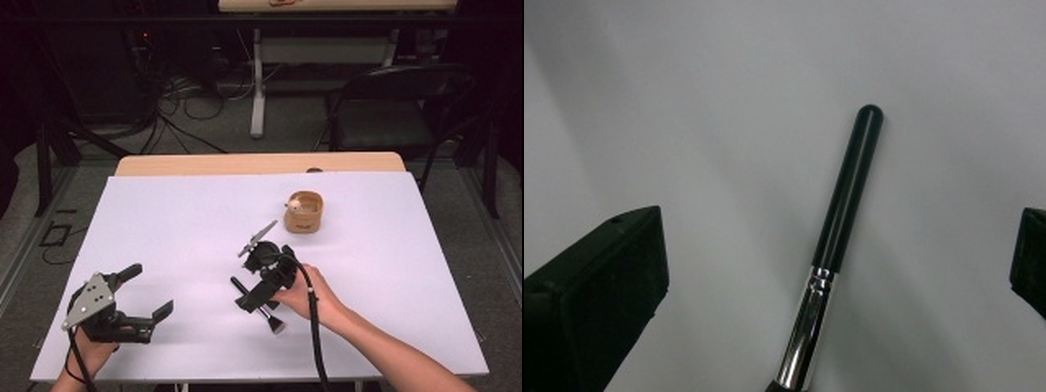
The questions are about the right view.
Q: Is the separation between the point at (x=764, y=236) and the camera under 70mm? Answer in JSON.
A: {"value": false}
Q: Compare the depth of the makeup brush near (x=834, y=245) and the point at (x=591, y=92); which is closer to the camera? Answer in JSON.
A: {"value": "makeup brush near (x=834, y=245)"}
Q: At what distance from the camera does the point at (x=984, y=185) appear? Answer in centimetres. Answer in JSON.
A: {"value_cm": 14.4}
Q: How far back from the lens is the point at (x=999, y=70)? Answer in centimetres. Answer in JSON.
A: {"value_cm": 15.3}
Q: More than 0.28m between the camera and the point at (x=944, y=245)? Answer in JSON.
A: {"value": false}
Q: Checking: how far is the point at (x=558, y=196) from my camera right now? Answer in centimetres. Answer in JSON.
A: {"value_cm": 17.9}
